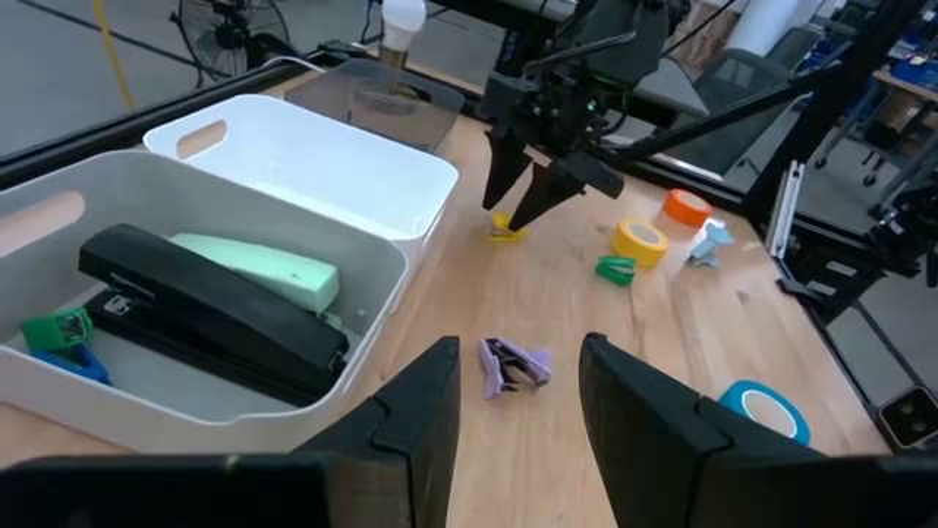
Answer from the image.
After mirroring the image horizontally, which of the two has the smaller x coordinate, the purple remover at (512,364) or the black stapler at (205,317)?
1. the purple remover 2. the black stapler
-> 1
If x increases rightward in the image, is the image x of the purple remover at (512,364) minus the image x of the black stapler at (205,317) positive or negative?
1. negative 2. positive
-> 2
